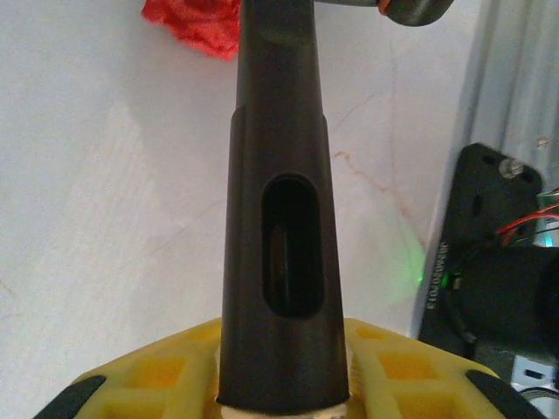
Need the closer of point (164, 78) and point (272, 340) to the camera. Tell me briefly.
Going with point (272, 340).
Report the depth value at point (484, 236). Report lengths in centimetres. A rough figure will do. Answer in a sentence.
The camera is 22 cm from point (484, 236).
Please report the distance between the lens and point (385, 127). Report lengths in centimetres. A rough figure will do. Answer in a sentence.
Point (385, 127) sits about 23 cm away.
Report the depth value at point (437, 169). Report lengths in centimetres. A rough figure will do. Tell me briefly.
Estimated at 23 cm.
